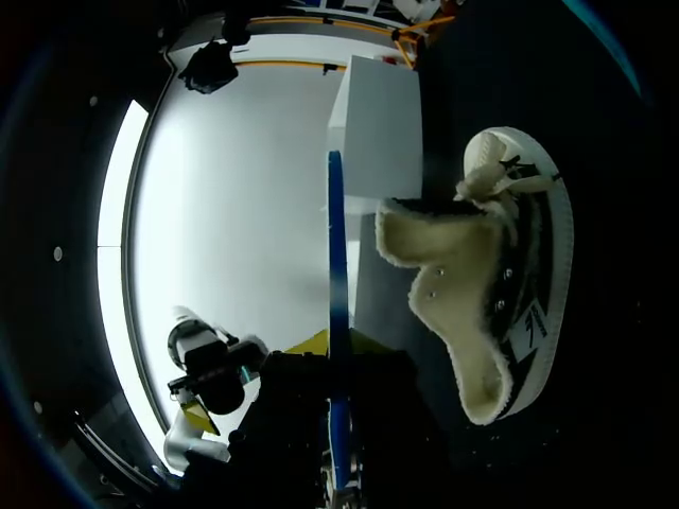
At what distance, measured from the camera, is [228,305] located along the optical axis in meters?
1.525

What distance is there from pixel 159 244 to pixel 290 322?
1248mm

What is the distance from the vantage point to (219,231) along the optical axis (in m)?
1.486

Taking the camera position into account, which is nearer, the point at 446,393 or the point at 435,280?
the point at 435,280

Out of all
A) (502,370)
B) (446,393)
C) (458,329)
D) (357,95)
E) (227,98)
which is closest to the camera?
(502,370)

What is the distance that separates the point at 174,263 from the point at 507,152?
194.2cm

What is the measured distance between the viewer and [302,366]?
74 millimetres

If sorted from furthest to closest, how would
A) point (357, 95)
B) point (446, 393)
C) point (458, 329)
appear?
point (357, 95)
point (446, 393)
point (458, 329)

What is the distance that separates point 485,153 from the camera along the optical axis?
0.406 ft

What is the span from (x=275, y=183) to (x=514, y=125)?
157.3 cm

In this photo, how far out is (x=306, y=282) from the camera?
1.609 metres

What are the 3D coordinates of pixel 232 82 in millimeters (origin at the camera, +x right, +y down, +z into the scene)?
(-955, -1506, 1397)

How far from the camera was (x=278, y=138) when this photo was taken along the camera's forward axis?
150.9cm

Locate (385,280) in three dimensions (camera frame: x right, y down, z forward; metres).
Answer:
(0.102, 0.065, 0.499)

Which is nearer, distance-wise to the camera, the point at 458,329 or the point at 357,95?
the point at 458,329

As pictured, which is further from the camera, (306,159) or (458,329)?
(306,159)

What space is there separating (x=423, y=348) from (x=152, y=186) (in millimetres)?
2100

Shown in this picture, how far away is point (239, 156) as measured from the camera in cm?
147.0

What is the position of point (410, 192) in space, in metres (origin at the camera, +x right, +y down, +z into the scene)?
(0.115, -0.098, 0.352)

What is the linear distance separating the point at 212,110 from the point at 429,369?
84.46 inches

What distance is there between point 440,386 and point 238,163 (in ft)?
5.724

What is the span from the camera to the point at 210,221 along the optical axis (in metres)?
1.468

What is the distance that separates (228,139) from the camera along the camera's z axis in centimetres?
144.4
